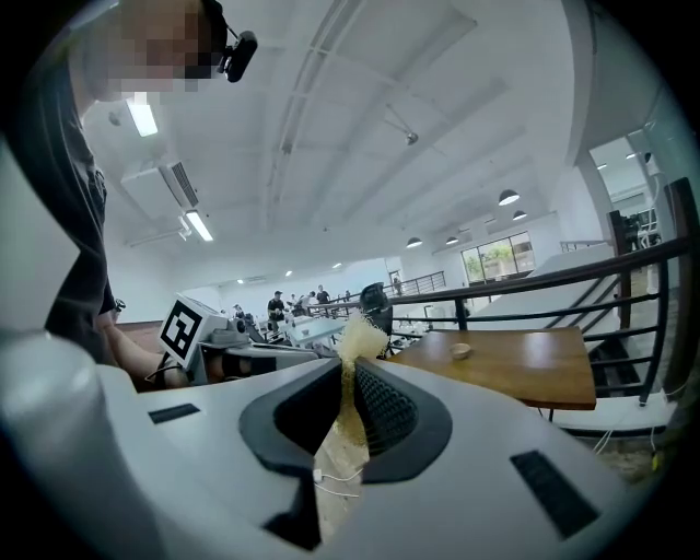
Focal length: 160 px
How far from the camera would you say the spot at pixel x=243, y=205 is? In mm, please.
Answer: It's 3076 millimeters away.
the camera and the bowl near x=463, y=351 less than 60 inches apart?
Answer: Yes.
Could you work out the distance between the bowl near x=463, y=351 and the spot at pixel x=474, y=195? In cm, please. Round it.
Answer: That's roughly 617 centimeters.
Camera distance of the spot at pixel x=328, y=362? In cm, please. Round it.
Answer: Roughly 10 centimeters.
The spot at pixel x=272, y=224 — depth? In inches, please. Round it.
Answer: I'd estimate 164 inches.
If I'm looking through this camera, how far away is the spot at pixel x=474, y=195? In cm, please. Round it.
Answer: The camera is 445 centimeters from the spot at pixel x=474, y=195.
